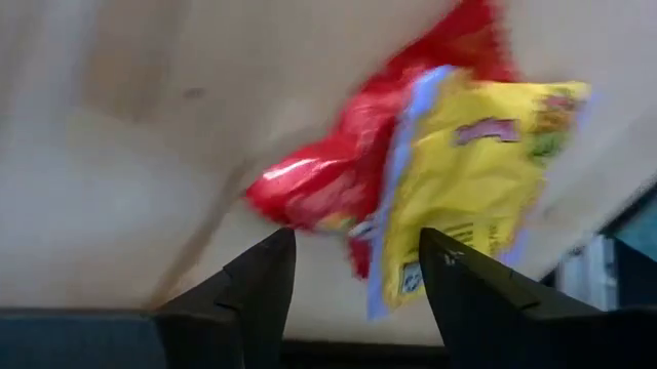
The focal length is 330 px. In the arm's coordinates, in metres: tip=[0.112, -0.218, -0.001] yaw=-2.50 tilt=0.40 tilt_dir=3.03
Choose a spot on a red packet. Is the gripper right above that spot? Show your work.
Red packet: pixel (329, 179)
Going straight down, the gripper lands at: (361, 245)
Offset right in the picture: about -0.010 m
Offset up in the picture: about 0.026 m
Picture right, in the arm's axes = (cos(yaw), sin(yaw)) = (cos(-2.50), sin(-2.50)) = (-0.801, -0.598)
Picture up, in the arm's axes = (-sin(yaw), cos(yaw)) = (0.598, -0.801)
Move = offset right * picture right + offset up * picture up = -0.010 * (-0.801, -0.598) + 0.026 * (0.598, -0.801) = (0.024, -0.015) m
New position = tip + move = (0.112, -0.218) + (0.024, -0.015) = (0.136, -0.233) m
Length of the move = sqrt(0.024^2 + (-0.015)^2) = 0.028 m
Lined up (within 0.02 m)? 0.028 >= 0.02, so no
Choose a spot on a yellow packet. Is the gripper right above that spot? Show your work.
Yellow packet: pixel (473, 163)
Going straight down, the gripper lands at: (361, 245)
Offset right in the picture: about 0.031 m
Offset up in the picture: about 0.028 m
Picture right, in the arm's axes = (cos(yaw), sin(yaw)) = (cos(-2.50), sin(-2.50)) = (-0.801, -0.598)
Picture up, in the arm's axes = (-sin(yaw), cos(yaw)) = (0.598, -0.801)
Move = offset right * picture right + offset up * picture up = 0.031 * (-0.801, -0.598) + 0.028 * (0.598, -0.801) = (-0.008, -0.041) m
New position = tip + move = (0.112, -0.218) + (-0.008, -0.041) = (0.104, -0.259) m
Length of the move = sqrt((-0.008)^2 + (-0.041)^2) = 0.042 m
Lined up (within 0.02 m)? 0.042 >= 0.02, so no
